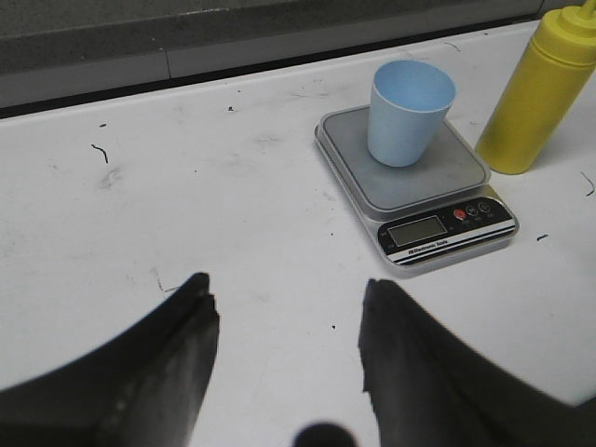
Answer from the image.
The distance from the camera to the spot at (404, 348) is 9.4 cm.
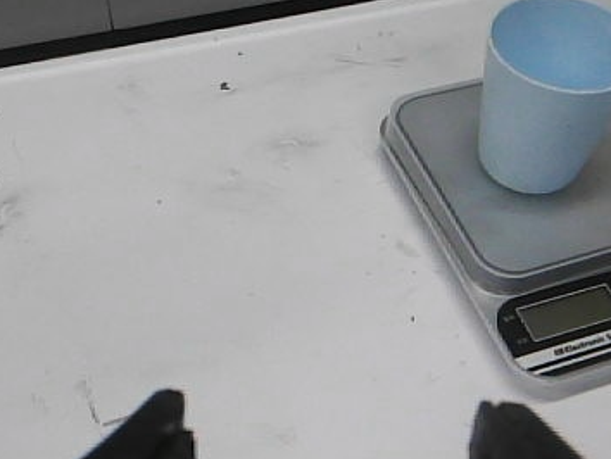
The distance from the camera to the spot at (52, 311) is 44.6 cm.
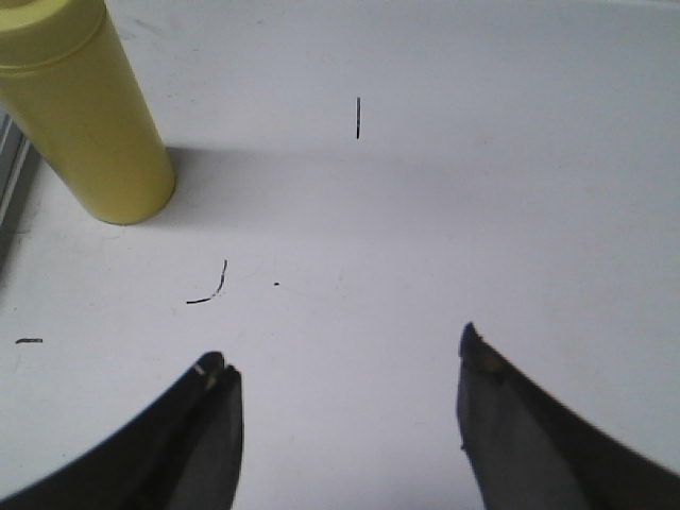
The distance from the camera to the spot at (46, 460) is 28.6 cm.
